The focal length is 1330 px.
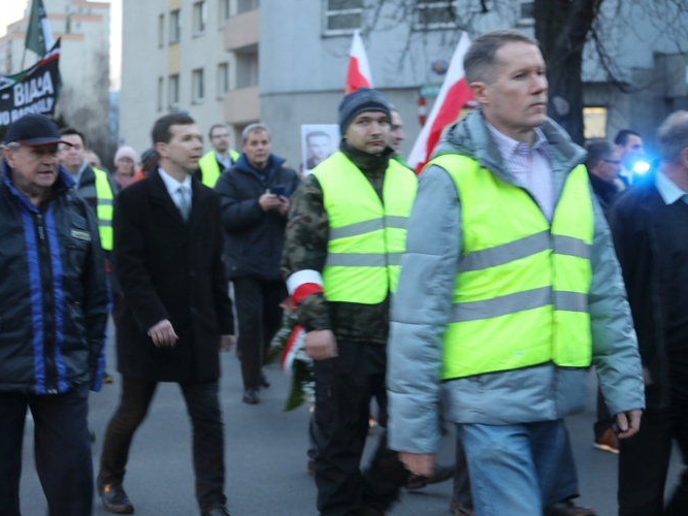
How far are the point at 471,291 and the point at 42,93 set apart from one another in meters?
11.7

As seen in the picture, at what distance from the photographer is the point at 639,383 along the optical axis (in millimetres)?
4074

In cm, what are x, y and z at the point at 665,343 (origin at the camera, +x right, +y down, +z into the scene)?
(131, 35, 540)

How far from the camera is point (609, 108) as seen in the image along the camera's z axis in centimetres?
3036

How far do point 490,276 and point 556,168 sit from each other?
1.40 feet

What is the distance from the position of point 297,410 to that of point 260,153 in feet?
6.64

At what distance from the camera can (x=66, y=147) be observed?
406 inches

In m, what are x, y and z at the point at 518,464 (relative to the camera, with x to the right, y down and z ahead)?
(0.50, 0.60, 3.83)

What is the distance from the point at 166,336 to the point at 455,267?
2814mm

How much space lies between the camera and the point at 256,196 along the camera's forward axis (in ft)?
34.4

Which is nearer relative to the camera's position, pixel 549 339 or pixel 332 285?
pixel 549 339

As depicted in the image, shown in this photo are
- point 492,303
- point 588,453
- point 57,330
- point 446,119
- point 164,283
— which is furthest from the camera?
point 446,119

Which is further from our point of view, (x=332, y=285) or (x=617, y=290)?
(x=332, y=285)

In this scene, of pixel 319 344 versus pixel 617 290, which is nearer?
pixel 617 290

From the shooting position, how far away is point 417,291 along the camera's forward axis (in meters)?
3.86

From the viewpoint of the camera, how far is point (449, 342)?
3.90 meters

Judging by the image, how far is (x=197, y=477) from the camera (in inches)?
257

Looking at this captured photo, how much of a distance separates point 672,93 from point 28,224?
26816 millimetres

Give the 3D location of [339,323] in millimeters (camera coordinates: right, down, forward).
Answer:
(-18, 288, 5848)

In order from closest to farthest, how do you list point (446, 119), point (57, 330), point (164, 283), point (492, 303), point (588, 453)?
point (492, 303) → point (57, 330) → point (164, 283) → point (588, 453) → point (446, 119)

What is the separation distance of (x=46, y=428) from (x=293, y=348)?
5.60 ft

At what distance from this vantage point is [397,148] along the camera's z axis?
25.8ft

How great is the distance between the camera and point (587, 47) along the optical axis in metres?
26.3
